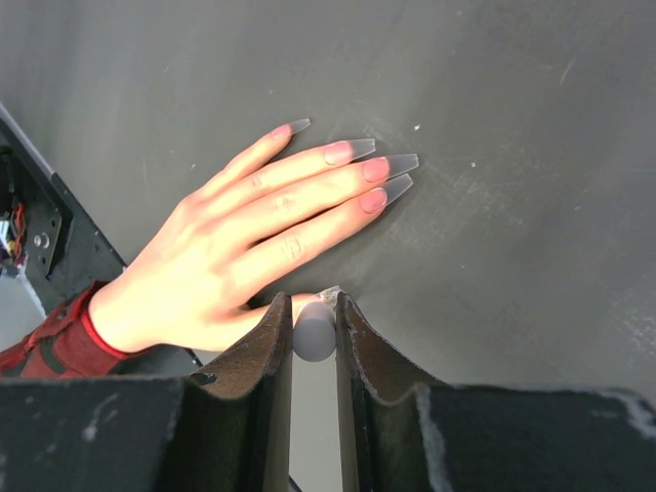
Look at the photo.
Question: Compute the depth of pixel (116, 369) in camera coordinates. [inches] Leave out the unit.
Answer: 10.4

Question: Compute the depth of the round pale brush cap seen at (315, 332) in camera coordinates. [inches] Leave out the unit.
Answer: 5.3

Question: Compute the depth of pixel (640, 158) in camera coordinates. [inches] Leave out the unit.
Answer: 5.0

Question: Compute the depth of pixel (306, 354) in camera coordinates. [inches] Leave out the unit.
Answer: 5.3

